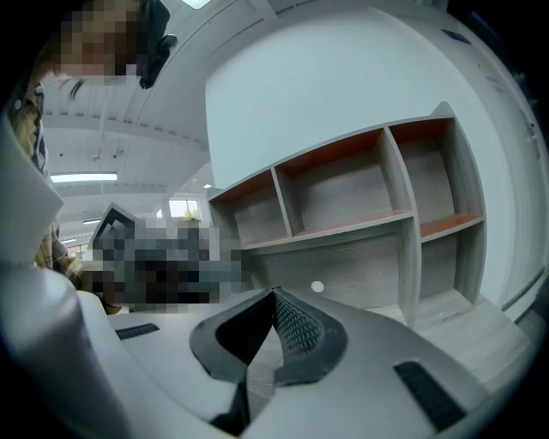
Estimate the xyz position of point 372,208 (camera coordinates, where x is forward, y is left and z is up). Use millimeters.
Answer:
(345, -308, 44)

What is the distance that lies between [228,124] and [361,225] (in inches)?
29.59

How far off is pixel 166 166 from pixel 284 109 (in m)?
2.835

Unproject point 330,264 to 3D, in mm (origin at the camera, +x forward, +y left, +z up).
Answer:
(426, -201, -148)

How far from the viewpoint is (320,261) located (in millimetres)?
442

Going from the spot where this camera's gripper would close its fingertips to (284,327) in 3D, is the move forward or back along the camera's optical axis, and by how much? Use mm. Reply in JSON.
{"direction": "back", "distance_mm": 24}

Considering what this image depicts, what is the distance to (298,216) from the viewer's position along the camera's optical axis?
42.0 cm

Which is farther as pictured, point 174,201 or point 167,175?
point 174,201

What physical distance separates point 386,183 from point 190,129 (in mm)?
2424

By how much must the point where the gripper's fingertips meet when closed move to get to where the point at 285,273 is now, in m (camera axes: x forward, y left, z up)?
(0.407, -0.053, -0.159)

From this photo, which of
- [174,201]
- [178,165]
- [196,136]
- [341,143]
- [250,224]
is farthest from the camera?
[174,201]

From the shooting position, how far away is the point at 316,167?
16.11 inches

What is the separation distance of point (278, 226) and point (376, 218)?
13.12 inches

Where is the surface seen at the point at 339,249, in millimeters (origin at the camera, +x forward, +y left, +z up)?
(406, -221, -89)

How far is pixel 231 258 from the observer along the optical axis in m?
0.527

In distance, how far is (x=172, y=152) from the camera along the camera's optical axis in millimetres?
1745

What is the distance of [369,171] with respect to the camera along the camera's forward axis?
0.335 m

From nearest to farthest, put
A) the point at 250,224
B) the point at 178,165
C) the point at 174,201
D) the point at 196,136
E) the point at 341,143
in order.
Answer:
the point at 341,143
the point at 250,224
the point at 196,136
the point at 178,165
the point at 174,201

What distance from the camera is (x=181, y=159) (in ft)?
6.710

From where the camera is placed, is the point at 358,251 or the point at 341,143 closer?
the point at 341,143

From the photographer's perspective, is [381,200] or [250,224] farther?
[250,224]

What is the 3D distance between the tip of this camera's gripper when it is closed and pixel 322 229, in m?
0.282

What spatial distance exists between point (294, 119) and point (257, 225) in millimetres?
458

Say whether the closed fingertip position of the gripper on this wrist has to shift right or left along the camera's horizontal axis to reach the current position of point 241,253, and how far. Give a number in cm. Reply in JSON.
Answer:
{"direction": "left", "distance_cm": 14.5}

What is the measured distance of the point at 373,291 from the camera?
0.357 meters

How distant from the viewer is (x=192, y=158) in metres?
2.103

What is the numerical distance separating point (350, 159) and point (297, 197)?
222 mm
